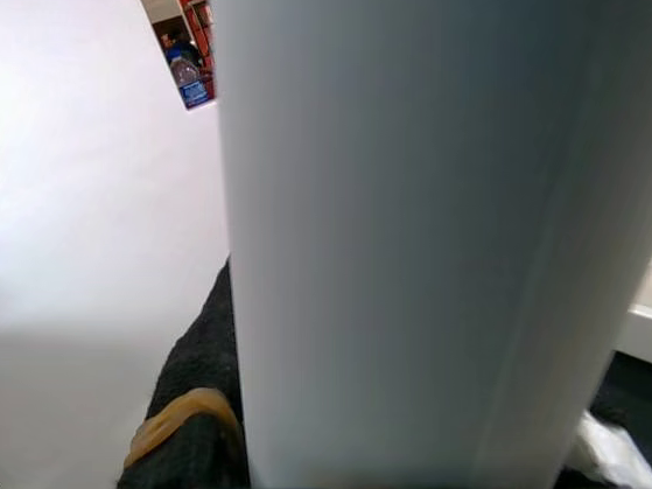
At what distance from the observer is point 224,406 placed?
7.0 centimetres

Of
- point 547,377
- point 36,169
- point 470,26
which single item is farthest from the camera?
point 36,169

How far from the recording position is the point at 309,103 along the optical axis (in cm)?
4.6

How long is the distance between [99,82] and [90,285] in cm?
37.4

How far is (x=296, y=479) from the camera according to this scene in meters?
0.07

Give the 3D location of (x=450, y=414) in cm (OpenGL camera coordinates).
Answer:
(1.6, -2.2, -6.1)

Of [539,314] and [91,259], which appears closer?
[539,314]

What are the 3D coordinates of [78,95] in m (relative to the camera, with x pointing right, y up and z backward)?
(-0.421, 0.254, -0.779)

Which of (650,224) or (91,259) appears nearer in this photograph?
(650,224)

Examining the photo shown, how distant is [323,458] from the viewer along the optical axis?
0.07 m

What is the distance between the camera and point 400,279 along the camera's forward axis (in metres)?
0.05

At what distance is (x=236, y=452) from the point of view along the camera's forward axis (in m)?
0.07

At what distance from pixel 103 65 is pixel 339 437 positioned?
0.89 m

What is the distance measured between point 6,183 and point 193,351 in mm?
852

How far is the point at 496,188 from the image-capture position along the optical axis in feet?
0.15

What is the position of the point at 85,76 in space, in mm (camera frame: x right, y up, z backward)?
(-408, 285, -778)

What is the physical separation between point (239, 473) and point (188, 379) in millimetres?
16

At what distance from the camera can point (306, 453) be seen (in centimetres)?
6.8

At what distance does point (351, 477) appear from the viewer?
6.8 cm

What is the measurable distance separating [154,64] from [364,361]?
0.91 meters

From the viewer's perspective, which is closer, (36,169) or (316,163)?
(316,163)

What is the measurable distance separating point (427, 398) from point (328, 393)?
1.3 cm

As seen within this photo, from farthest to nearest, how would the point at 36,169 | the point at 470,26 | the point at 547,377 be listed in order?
the point at 36,169 → the point at 547,377 → the point at 470,26
